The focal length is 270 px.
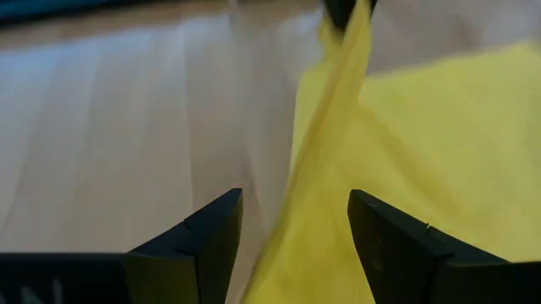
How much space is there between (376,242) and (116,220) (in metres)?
0.191

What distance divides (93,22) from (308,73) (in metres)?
0.268

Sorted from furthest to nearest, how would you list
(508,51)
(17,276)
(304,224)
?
(508,51) → (304,224) → (17,276)

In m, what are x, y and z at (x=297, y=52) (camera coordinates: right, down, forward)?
(0.025, -0.105, 0.281)

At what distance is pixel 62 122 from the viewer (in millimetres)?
250

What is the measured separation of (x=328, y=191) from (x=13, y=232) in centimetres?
23.6

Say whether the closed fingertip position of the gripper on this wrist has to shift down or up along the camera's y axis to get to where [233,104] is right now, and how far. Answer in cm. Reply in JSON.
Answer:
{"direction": "up", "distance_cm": 6.5}

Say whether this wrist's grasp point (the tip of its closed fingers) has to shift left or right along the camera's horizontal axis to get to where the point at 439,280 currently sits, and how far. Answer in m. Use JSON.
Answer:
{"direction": "right", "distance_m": 0.026}

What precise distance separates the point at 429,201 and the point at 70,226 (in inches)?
10.41

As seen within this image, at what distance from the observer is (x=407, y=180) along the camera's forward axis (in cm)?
20.5

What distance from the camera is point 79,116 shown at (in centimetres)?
25.3

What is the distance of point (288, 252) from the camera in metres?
0.184

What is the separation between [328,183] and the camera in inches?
8.13

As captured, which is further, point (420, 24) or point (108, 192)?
point (420, 24)

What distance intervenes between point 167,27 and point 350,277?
0.313m

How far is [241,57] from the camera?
0.280m

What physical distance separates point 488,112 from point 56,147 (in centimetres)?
37.5

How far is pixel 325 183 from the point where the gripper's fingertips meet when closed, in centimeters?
10.2

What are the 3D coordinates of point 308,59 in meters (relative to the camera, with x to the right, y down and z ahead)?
(0.035, -0.096, 0.275)

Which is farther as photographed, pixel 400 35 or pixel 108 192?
pixel 400 35

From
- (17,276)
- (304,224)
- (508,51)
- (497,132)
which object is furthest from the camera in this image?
(508,51)

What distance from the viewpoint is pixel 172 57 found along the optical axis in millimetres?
286

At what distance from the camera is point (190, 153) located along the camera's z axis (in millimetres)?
227

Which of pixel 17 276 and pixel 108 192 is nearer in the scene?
pixel 17 276

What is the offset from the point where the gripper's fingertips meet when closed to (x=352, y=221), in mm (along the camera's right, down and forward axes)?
(19, 6, -7)

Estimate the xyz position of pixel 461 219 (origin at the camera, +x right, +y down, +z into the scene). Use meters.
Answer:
(0.131, 0.045, 0.188)

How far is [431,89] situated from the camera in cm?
24.7
